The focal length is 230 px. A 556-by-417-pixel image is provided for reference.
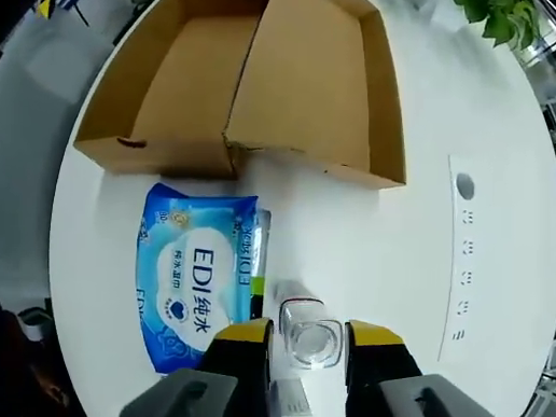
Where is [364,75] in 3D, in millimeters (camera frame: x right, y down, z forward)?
(103, -169, 237)

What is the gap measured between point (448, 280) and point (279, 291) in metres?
0.213

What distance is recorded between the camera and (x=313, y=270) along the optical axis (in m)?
0.216

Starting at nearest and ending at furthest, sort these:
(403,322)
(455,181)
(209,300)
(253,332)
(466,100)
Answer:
(253,332) → (209,300) → (403,322) → (455,181) → (466,100)

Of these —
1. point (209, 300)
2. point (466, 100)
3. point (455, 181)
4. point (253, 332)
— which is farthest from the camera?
point (466, 100)

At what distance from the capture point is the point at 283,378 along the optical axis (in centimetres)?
19.5

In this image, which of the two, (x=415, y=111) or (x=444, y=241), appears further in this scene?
(x=415, y=111)

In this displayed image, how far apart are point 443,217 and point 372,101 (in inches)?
6.63

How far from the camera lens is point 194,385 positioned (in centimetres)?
4.9

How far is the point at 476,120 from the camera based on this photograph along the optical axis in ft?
0.862

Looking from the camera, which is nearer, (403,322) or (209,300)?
(209,300)

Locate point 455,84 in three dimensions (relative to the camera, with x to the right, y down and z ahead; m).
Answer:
(0.309, -0.232, 0.272)

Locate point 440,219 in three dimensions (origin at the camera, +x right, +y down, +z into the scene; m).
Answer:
(0.199, 0.012, 0.230)

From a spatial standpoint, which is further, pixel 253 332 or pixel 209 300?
pixel 209 300

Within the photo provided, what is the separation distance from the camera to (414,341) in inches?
8.06

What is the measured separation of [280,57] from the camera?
0.167 meters

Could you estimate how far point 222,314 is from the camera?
0.173 m

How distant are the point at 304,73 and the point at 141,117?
0.202 m

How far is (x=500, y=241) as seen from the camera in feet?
0.753

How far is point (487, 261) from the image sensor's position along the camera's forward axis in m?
0.224

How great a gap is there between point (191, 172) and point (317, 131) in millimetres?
124

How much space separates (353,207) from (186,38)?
345 mm

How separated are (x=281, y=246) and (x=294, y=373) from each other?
141mm
